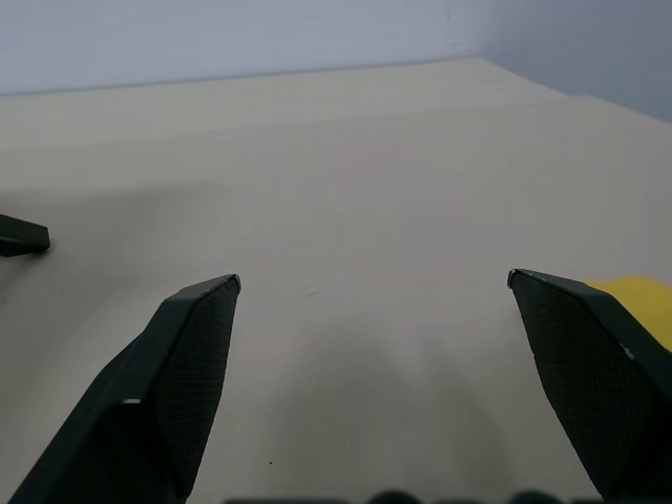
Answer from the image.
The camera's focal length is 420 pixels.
lens-to-point at (x=123, y=404) distance	6 cm
sensor-to-point at (x=591, y=474) distance	7 cm
extra camera distance the point at (x=29, y=291) compared to the point at (x=214, y=374)	12 cm
the point at (x=211, y=316) distance to camera	8 cm
